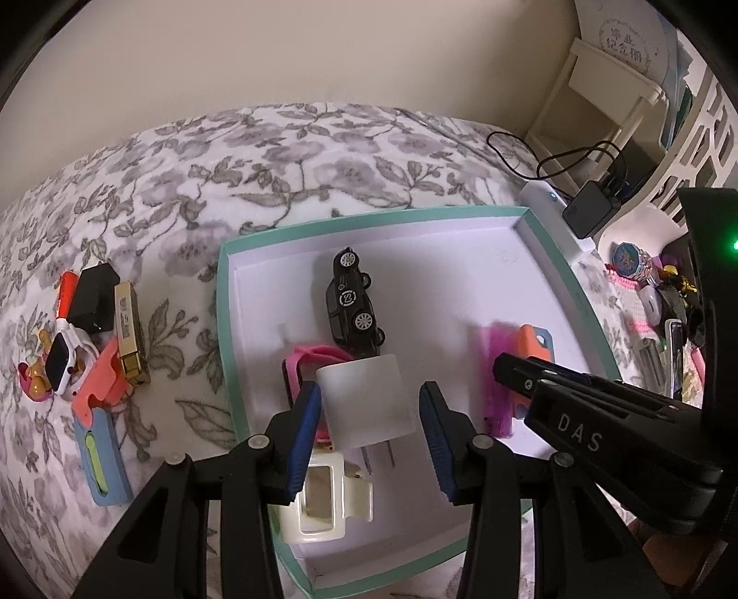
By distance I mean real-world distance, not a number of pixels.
The vector from the point at <564, 351> to the point at <162, 437> has a length of 32.8 cm.
The straight-line distance between the point at <304, 431> and the point at <244, 281> is 14.3 cm.
The additional distance from the camera to the point at <382, 85>, beyond the point at <463, 477>, is 28.5 cm.
Between the point at <244, 281> and the point at <162, 437>, the lens is nearest to the point at <162, 437>.
Of the point at <564, 351> and the point at <304, 431>, the one farther from the camera is the point at <564, 351>.
The distance from the camera to the point at <228, 93> comes out to 29.7 cm.
The Euclidean distance from the point at <382, 85> to the point at <463, 477> measures 51.1 cm.
